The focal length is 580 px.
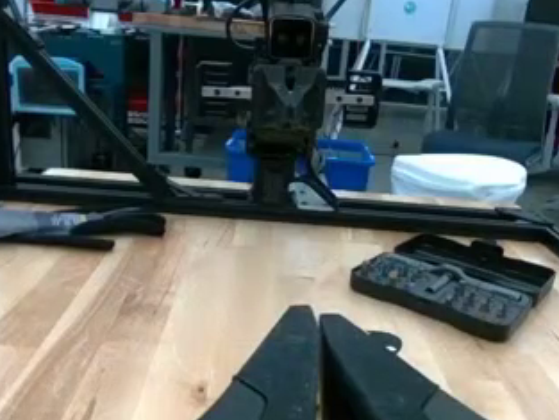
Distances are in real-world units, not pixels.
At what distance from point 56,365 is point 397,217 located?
0.489 meters

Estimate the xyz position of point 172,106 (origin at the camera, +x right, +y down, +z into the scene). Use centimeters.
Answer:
(-52.0, -49.7, 280.7)

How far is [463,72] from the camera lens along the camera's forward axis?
10.281 ft

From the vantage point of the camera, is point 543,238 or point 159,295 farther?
point 543,238

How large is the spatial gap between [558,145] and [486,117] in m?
0.598

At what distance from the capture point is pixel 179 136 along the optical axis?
2.968 metres

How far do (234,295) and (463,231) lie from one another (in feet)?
1.203

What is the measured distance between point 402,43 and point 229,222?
4.500 metres

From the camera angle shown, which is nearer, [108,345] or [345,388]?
[345,388]

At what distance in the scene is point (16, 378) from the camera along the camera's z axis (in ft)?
1.273

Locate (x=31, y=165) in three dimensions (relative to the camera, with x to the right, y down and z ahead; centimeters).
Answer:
(-117.9, -21.0, 272.0)

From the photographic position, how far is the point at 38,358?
41.4 centimetres

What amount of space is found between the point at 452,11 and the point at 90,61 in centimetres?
337.7

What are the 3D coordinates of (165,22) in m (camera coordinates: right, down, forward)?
(-0.480, -0.781, 2.439)

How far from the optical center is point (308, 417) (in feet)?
0.215

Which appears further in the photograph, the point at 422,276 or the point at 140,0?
the point at 140,0

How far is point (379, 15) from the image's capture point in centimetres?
479.4

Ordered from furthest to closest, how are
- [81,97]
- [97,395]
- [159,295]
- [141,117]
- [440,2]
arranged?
[440,2] > [141,117] > [81,97] > [159,295] > [97,395]

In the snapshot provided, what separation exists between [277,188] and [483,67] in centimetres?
262.2

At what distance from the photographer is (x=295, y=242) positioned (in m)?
0.688

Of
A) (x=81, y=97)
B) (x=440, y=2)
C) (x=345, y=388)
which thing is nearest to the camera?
(x=345, y=388)

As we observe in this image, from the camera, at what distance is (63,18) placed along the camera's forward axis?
2.586 meters

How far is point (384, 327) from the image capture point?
0.508 m
